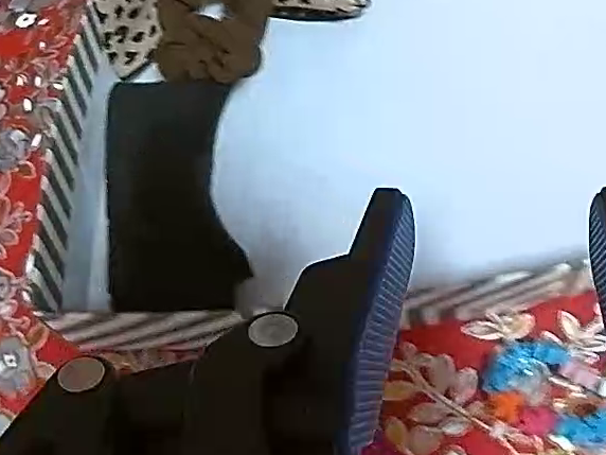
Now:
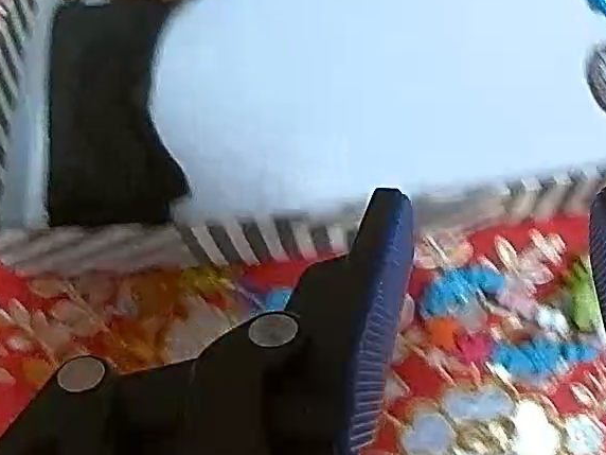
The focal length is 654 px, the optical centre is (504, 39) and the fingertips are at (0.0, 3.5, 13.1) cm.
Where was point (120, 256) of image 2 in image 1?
[184, 336]
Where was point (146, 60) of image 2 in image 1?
[206, 142]
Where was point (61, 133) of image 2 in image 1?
[122, 215]
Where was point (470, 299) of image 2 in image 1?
[533, 372]
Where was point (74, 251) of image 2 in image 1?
[139, 332]
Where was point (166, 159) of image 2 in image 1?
[228, 242]
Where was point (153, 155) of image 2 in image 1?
[215, 238]
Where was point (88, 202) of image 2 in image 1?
[152, 285]
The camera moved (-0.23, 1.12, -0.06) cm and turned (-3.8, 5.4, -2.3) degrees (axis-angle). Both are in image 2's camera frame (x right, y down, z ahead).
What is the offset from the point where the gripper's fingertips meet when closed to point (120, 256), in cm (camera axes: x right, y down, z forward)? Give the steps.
In image 1: (184, 336)
Lens distortion: too large to triangulate
Estimated depth ≈ 17.3 cm
Right of the camera ≈ -12.2 cm
Down from the camera ≈ 6.9 cm
Offset = (right, down, depth) - fingertips = (-12.2, 6.9, 17.3) - (0.0, 3.5, 13.1) = (-12.2, 3.4, 4.2) cm
Is that point where the fingertips would close? no
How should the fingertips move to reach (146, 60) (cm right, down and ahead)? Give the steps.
In image 1: (206, 142)
Lens distortion: too large to triangulate
Estimated depth ≈ 22.5 cm
Right of the camera ≈ -13.8 cm
Down from the camera ≈ 0.8 cm
Offset = (right, down, depth) - fingertips = (-13.8, 0.8, 22.5) - (0.0, 3.5, 13.1) = (-13.8, -2.7, 9.4) cm
Is that point where the fingertips would close? no
